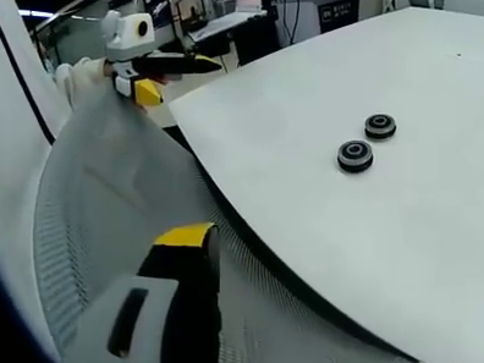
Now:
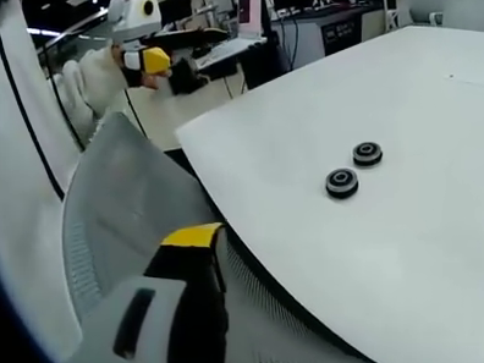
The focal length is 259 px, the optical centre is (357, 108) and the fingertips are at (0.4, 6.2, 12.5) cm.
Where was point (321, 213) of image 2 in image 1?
[332, 189]
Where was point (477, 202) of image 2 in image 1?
out of view
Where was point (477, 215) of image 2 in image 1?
out of view
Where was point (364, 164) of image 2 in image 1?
[377, 137]
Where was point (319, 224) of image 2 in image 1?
[331, 200]
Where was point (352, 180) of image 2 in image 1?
[367, 153]
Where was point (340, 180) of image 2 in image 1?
[353, 152]
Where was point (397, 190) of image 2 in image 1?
[411, 166]
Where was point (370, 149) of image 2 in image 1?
[384, 122]
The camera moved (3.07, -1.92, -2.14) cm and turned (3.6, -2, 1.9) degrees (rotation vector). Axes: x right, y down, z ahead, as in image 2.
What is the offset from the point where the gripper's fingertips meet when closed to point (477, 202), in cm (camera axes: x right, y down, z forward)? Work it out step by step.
Same point in image 1: out of view, so can't triangulate
Estimated depth ~ 27.9 cm
Right of the camera ~ 14.6 cm
Down from the camera ~ 11.5 cm
From the fingertips = (right, down, depth) - fingertips = (14.6, 11.5, 27.9) - (0.4, 6.2, 12.5) = (14.2, 5.3, 15.4) cm
Would the fingertips close on that exact spot? no
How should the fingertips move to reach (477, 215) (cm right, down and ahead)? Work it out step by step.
Same point in image 1: out of view, so can't triangulate
Estimated depth ~ 26.1 cm
Right of the camera ~ 13.9 cm
Down from the camera ~ 12.6 cm
From the fingertips = (right, down, depth) - fingertips = (13.9, 12.6, 26.1) - (0.4, 6.2, 12.5) = (13.5, 6.4, 13.6) cm
Would the fingertips close on that exact spot? no
